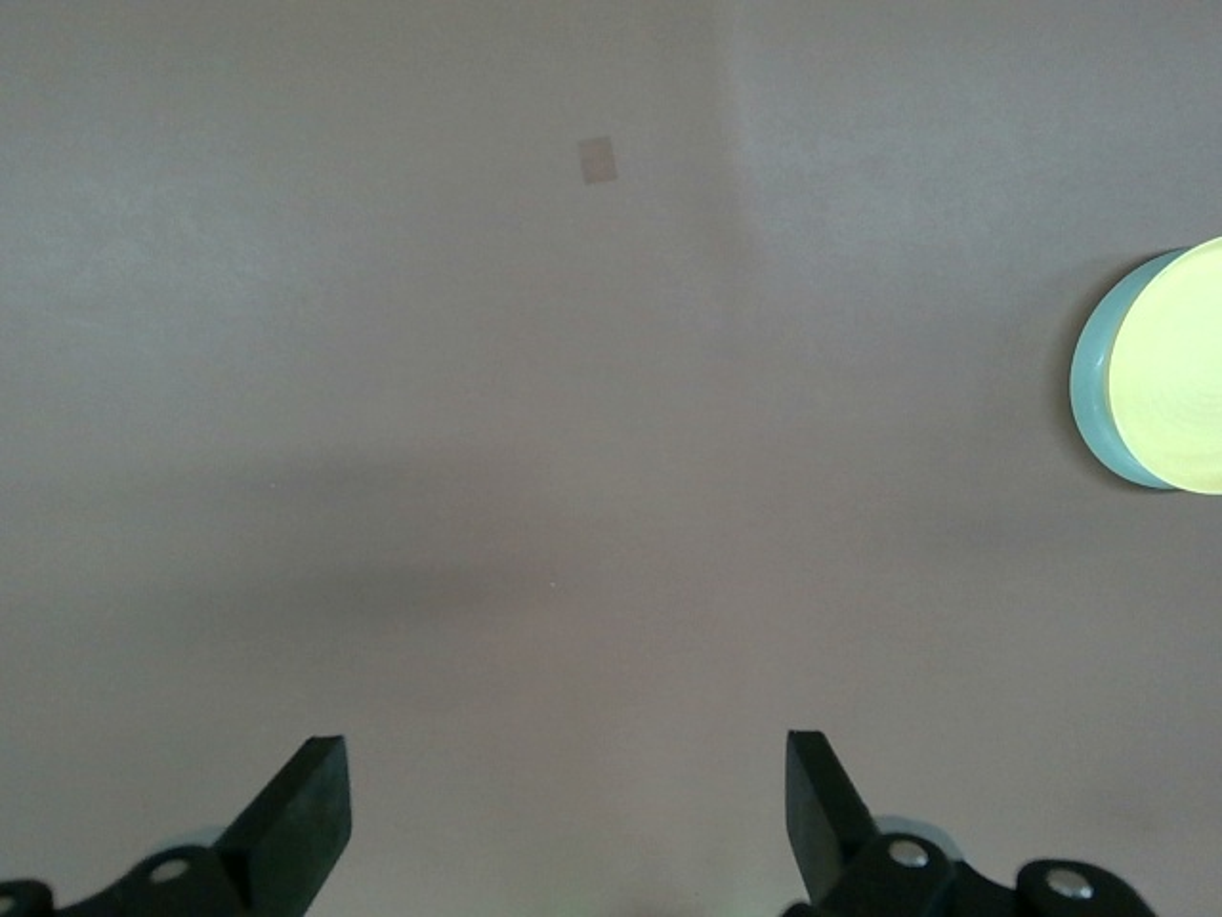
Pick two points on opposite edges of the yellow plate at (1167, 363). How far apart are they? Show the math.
Real size ≈ 16.5 cm
Opposite edges: (1145, 262), (1145, 486)
Apparent size = 486 - 262 = 224 px
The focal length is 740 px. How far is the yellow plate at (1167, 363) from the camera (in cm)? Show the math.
Distance = focal length * real size / apparent size = 740 * 16.5 / 224 = 54.5 cm
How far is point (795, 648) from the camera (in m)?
0.60
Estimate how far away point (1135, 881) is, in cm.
64.5
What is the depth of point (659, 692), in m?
0.60
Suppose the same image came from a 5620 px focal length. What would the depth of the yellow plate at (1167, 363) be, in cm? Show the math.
Distance = focal length * real size / apparent size = 5620 * 16.5 / 224 = 414.0 cm
